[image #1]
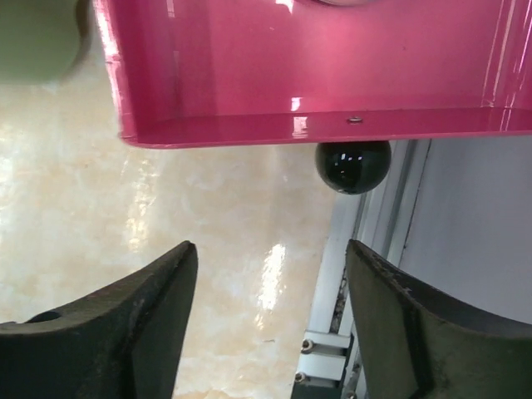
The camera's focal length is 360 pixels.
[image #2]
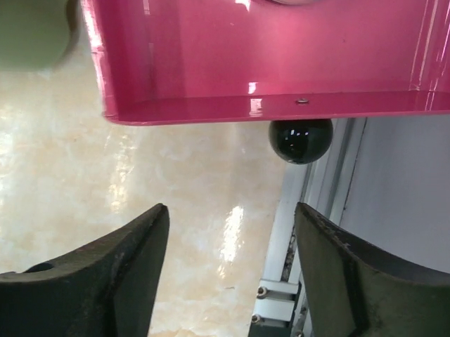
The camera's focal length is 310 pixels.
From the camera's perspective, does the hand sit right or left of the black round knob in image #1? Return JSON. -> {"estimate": "left"}
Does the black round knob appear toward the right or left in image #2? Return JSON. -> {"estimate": "right"}
